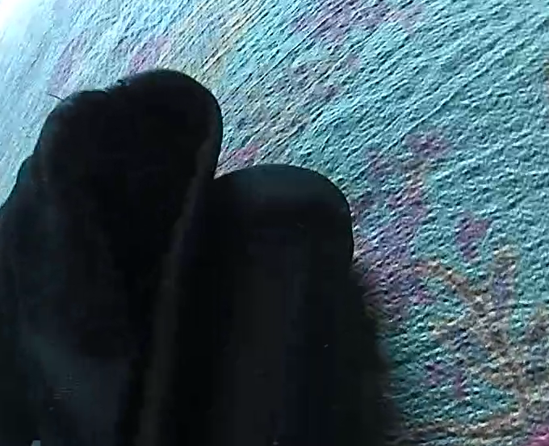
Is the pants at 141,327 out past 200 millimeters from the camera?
no
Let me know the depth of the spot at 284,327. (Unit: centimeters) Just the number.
9.4
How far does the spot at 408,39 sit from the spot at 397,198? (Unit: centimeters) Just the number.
5.4
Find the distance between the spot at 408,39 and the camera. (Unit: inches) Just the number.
5.5
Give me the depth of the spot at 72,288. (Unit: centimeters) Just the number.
10.0
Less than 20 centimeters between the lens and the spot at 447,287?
yes
